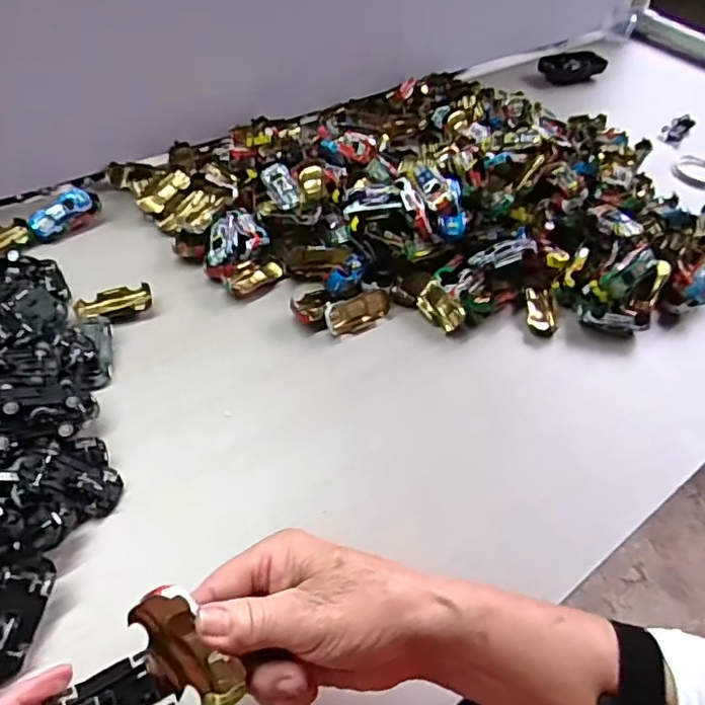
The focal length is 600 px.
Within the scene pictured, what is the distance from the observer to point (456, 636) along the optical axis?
27.5 centimetres

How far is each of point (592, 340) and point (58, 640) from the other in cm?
47.6

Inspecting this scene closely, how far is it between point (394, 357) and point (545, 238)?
193 mm

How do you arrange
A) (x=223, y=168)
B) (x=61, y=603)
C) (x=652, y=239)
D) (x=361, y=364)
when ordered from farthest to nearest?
(x=223, y=168), (x=652, y=239), (x=361, y=364), (x=61, y=603)

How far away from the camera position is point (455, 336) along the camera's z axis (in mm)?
539

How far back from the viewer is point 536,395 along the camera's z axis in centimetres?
56.0

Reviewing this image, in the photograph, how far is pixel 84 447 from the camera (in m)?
0.416

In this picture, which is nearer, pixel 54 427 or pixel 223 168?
pixel 54 427

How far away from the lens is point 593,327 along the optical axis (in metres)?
0.550

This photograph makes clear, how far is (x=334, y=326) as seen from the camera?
0.522 m

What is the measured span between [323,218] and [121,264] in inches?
7.72

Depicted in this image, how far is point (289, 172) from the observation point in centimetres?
58.4

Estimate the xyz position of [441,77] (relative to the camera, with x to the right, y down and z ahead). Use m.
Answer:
(0.122, -0.379, 0.823)

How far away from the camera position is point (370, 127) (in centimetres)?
71.5

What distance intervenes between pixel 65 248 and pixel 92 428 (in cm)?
21.8

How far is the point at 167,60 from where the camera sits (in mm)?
801

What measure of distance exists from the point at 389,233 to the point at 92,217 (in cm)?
29.6

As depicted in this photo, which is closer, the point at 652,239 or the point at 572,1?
the point at 652,239

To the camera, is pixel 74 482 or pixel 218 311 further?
pixel 218 311

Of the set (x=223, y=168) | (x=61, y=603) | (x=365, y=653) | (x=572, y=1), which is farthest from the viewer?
(x=572, y=1)

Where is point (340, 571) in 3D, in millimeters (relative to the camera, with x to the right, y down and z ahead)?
(-5, 103, 280)

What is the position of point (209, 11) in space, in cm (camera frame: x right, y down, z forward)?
(-19.4, -46.1, 80.7)

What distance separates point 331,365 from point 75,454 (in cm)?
21.4
